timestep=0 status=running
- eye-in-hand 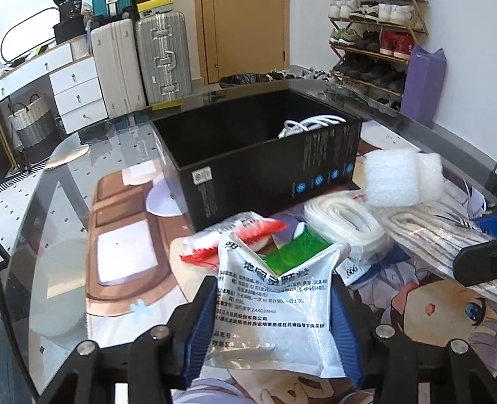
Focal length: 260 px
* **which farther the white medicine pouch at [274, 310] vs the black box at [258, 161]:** the black box
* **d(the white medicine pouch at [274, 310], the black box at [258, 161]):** 11cm
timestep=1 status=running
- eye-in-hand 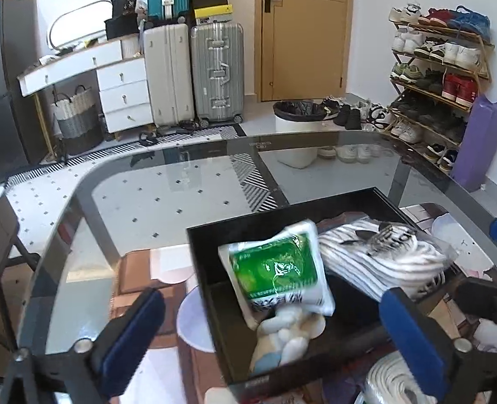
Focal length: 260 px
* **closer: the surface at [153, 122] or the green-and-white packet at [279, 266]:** the green-and-white packet at [279, 266]
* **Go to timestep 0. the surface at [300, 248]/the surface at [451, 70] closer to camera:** the surface at [300, 248]
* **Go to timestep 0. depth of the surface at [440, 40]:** 99cm
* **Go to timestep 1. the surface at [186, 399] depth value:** 15cm
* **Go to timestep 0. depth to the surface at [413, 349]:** 6cm
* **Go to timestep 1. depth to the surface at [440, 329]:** 6cm
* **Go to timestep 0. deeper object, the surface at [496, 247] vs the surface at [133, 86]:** the surface at [133, 86]
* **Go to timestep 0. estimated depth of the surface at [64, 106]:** 139cm
